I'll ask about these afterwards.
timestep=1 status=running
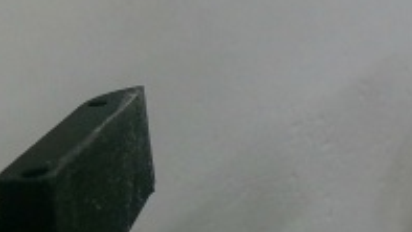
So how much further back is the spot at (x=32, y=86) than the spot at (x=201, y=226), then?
2.3 cm
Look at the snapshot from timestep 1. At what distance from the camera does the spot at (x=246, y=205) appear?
14.8 cm
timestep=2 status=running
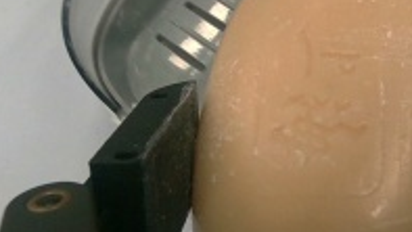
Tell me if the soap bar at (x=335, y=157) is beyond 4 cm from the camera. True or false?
true
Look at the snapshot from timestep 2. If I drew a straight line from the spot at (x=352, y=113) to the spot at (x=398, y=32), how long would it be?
2.0 cm
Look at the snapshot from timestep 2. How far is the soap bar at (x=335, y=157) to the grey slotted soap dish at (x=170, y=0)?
12.0 cm
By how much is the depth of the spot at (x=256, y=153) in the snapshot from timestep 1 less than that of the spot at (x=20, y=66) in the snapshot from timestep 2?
5.9 cm
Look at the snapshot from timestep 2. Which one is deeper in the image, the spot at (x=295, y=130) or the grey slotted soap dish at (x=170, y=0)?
the grey slotted soap dish at (x=170, y=0)
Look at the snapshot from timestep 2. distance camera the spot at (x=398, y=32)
8.3 cm
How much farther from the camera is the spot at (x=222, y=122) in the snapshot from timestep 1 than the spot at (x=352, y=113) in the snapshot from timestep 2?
8.0 cm
